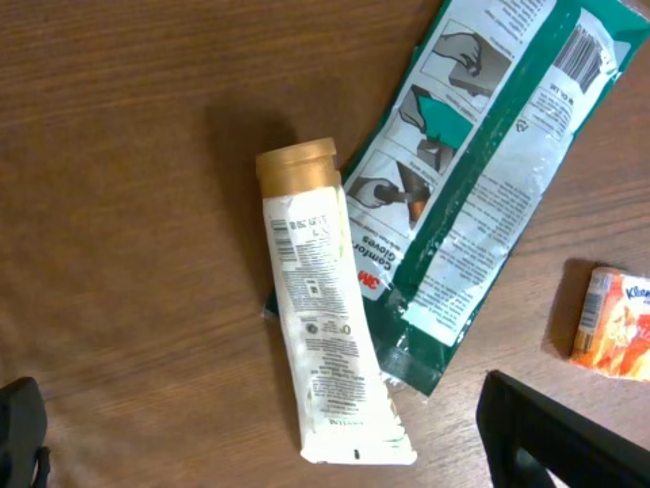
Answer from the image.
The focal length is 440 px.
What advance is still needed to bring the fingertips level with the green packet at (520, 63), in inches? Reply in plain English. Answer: The gripper's remaining advance to be level with the green packet at (520, 63) is 9.5 in.
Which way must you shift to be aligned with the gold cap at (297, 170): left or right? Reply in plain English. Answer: In the photo, the gold cap at (297, 170) is found to the right of the gripper.
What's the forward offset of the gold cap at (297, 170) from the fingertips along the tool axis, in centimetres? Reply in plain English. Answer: Counting only the direction the gripper points, the gold cap at (297, 170) is ahead of the jaw tips by 16.3 cm.
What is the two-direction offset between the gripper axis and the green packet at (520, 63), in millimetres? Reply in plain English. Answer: Aligning the claw with the green packet at (520, 63) in the gripper's own frame takes 170 mm to the right and 53 mm up.
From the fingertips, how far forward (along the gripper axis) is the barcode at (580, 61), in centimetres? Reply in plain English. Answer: Along the tool axis, the barcode at (580, 61) sits beyond the tool tip by 24.9 cm.
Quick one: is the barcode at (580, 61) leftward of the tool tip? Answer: No.
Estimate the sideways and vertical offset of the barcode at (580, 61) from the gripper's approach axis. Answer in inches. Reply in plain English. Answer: To center the barcode at (580, 61) on the tool axis, the gripper moves 8.4 in to the right and 2.1 in up.
